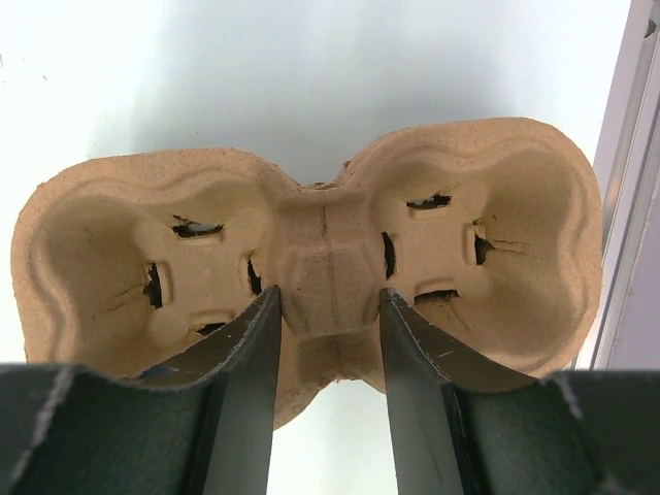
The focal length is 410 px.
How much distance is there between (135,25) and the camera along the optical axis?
187mm

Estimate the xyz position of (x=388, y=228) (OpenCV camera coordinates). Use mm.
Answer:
(25, -10, 185)

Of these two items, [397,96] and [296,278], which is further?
[397,96]

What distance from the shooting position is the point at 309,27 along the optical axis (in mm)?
195

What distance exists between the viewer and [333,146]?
0.671 ft

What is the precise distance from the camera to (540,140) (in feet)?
0.486

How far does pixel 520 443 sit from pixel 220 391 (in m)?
0.045

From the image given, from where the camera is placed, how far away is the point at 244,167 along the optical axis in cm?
13.6

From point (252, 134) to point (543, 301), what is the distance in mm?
154

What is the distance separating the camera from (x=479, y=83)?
207 millimetres

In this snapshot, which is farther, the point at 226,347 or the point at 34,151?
the point at 34,151

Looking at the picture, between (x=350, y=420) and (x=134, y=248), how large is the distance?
0.147 m

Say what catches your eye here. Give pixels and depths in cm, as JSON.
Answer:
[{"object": "cardboard tray", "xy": [113, 237], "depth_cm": 16.1}]

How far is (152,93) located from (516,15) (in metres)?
0.186

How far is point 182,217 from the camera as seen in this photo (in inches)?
6.22

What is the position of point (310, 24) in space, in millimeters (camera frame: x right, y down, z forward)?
(-12, -110, 195)

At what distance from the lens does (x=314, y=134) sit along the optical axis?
20.3 centimetres

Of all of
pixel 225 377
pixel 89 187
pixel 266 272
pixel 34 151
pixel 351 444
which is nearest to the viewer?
pixel 225 377
